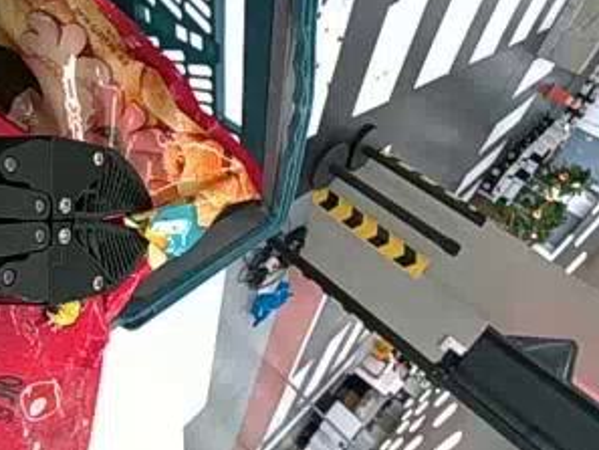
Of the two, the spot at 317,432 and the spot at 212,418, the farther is the spot at 317,432.
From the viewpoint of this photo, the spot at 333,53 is 1.9 m away.
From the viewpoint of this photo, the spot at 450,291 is 2.4 m away.
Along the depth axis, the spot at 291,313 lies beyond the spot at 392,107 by 1.1 m.
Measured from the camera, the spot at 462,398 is 1.6 m away.
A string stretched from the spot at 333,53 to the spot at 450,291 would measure 1.4 m.
